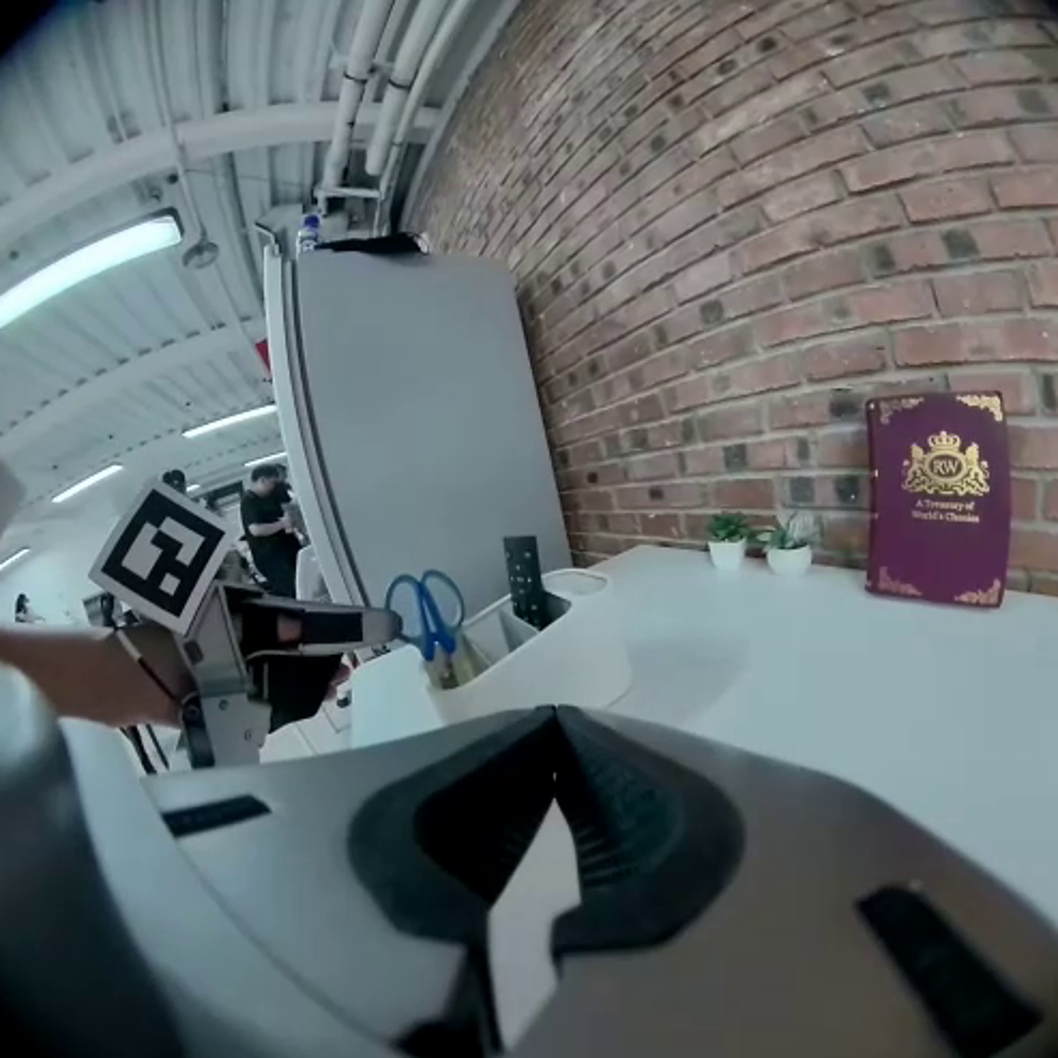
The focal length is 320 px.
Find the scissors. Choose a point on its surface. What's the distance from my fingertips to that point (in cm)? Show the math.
Where the fingertips would meet: pixel (536, 700), depth ≈ 10.7 cm
Scissors: pixel (434, 632), depth ≈ 25.5 cm
Forward = object depth - fingertip depth = 25.5 - 10.7 = 14.8 cm
Right of the fingertips ≈ -9.4 cm
Down from the fingertips ≈ 1.7 cm
Straight-line distance = sqrt(forward^2 + right^2 + down^2) = sqrt(14.8^2 + (-9.4)^2 + 1.7^2) = 17.6 cm
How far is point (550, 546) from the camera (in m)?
0.81
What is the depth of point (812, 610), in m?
0.32
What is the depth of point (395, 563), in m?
0.60
